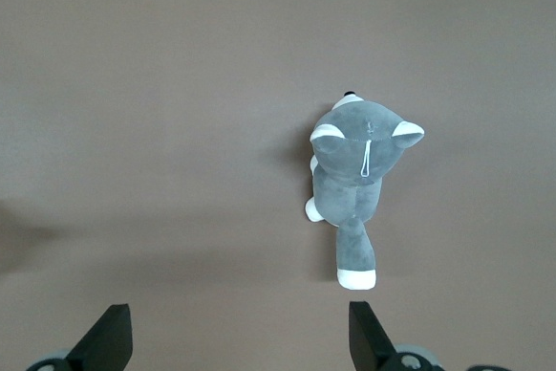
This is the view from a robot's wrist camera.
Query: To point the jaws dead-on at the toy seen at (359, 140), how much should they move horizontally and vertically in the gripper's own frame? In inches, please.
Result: Shift 5.0in to the right and 2.7in up.
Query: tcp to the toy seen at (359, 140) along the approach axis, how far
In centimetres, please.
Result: Still 29.2cm.
